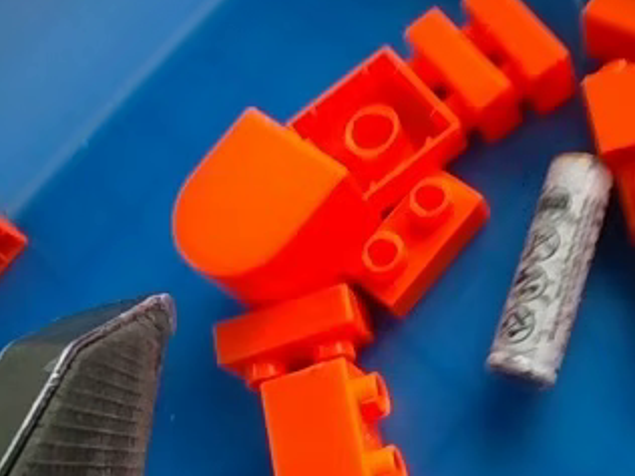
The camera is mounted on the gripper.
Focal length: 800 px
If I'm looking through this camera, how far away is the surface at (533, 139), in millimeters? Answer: about 176 millimeters
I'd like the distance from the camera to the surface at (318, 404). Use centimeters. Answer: about 15.3 centimeters
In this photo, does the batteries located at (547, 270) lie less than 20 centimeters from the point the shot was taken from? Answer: yes
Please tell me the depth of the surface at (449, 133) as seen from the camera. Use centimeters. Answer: about 17.0 centimeters
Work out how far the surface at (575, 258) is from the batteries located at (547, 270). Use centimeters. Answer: about 0.6 centimeters
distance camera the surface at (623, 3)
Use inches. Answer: about 6.5 inches
